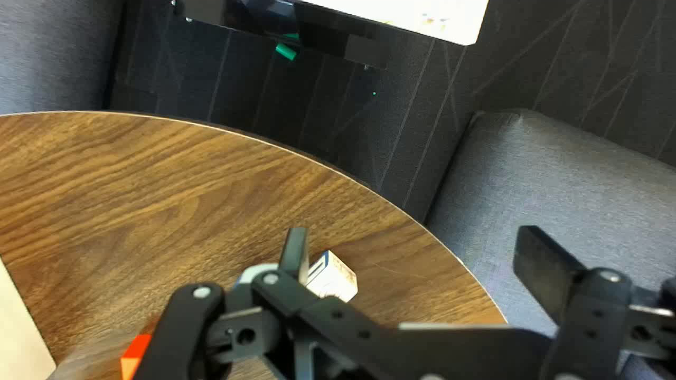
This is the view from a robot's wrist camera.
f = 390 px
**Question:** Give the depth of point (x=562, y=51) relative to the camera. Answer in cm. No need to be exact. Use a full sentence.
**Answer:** Point (x=562, y=51) appears at a camera distance of 127 centimetres.

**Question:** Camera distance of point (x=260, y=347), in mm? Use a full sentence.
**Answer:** The z-distance from the camera to point (x=260, y=347) is 115 millimetres.

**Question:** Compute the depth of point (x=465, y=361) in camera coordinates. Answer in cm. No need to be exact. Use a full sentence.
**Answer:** Point (x=465, y=361) sits 9 centimetres from the camera.

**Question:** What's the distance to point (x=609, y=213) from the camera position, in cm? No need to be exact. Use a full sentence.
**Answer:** The range from the camera to point (x=609, y=213) is 104 centimetres.

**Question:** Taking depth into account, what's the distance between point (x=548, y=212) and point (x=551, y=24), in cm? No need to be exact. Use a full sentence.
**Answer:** The Euclidean distance from point (x=548, y=212) to point (x=551, y=24) measures 64 centimetres.

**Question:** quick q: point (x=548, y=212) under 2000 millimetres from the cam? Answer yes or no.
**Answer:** yes

